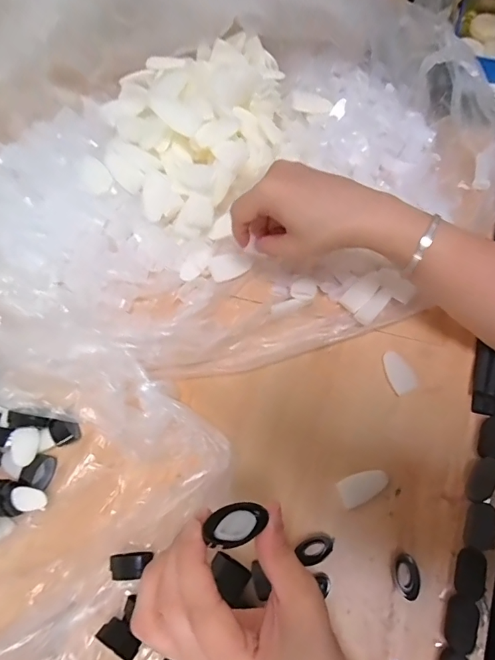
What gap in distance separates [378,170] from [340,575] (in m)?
0.411

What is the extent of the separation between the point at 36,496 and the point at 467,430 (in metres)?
0.384

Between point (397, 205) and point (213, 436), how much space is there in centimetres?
24.2

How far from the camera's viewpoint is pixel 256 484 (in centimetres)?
34.2

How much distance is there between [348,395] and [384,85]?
34.8 cm

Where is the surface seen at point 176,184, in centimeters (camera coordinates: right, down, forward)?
(-6.4, -13.7, 43.7)

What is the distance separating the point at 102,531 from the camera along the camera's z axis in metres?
0.349

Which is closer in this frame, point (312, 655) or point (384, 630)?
point (312, 655)

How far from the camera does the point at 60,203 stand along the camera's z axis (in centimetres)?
45.3

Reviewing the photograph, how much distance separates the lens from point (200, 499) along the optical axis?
347mm

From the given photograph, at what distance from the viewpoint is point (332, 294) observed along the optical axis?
41.0cm

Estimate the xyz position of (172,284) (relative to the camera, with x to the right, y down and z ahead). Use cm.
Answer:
(-7.4, -4.3, 45.4)

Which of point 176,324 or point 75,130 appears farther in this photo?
point 75,130

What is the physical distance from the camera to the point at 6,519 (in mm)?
374

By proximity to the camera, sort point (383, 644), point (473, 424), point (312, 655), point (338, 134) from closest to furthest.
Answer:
point (312, 655), point (383, 644), point (473, 424), point (338, 134)

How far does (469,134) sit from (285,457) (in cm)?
38.1

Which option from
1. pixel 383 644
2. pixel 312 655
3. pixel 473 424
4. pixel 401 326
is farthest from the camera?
pixel 401 326

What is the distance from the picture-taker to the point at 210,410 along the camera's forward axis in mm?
376

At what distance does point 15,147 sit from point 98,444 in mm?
340

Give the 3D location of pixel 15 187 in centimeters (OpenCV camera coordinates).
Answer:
(-22.6, -13.6, 47.0)

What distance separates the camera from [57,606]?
0.323 meters

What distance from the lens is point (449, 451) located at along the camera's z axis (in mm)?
333
